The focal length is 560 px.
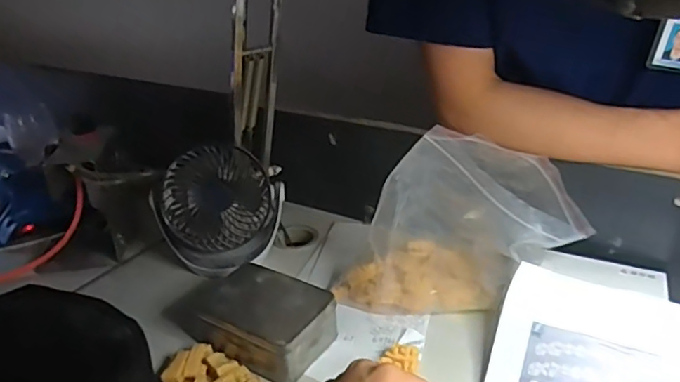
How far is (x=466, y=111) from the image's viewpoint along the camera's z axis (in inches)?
23.74

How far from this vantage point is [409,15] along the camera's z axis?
56.5 centimetres

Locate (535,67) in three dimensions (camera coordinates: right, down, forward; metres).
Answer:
(0.212, -0.134, 0.601)

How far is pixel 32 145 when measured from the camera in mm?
817

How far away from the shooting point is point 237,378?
52.2cm

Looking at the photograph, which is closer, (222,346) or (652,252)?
(222,346)

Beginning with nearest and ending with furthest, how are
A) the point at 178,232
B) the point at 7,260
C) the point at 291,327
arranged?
the point at 291,327 < the point at 178,232 < the point at 7,260

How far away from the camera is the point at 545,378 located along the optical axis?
50.4 cm

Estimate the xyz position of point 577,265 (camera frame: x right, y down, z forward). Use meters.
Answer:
(0.264, 0.083, 0.620)

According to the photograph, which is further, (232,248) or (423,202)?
(232,248)

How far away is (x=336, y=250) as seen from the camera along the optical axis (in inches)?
28.98

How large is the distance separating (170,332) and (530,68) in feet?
1.604

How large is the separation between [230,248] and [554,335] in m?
0.378

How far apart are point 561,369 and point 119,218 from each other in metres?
0.569

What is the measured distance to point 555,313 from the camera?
1.767 ft

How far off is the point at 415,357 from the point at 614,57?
0.367 metres

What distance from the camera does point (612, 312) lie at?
53.3cm

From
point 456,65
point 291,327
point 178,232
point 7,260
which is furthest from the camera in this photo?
point 7,260

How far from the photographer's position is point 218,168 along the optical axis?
2.211ft

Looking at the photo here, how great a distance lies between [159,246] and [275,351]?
31.4 cm

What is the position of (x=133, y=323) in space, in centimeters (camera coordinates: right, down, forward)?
(-19.5, 12.5, 52.3)

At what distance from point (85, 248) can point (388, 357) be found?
0.423 metres

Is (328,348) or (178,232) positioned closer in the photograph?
(328,348)
